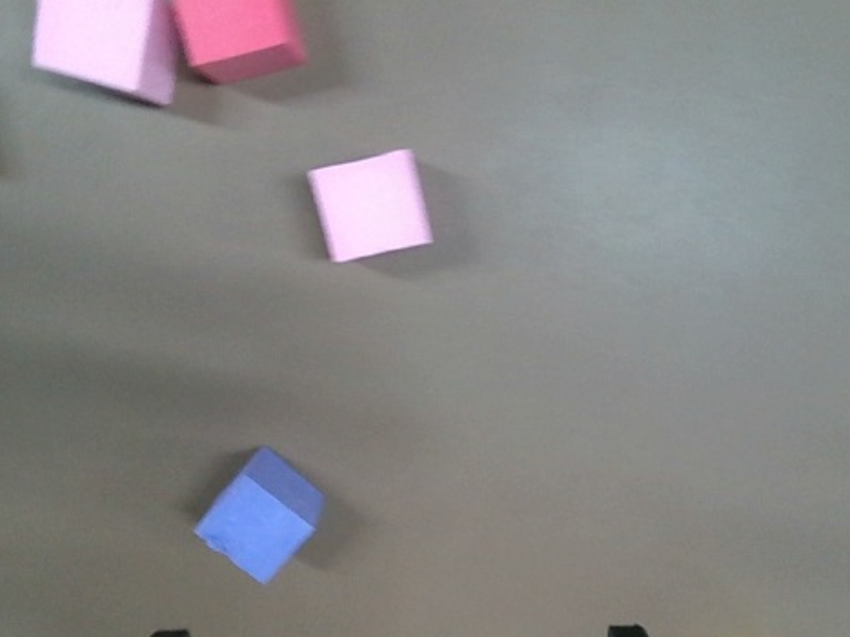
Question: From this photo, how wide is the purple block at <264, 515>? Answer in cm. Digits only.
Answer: 6.4

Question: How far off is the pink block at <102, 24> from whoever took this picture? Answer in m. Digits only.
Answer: 0.414

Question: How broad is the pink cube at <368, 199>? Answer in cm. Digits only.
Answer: 6.5

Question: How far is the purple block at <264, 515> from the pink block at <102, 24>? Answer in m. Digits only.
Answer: 0.323

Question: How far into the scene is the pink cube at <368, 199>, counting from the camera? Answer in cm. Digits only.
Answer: 43.9

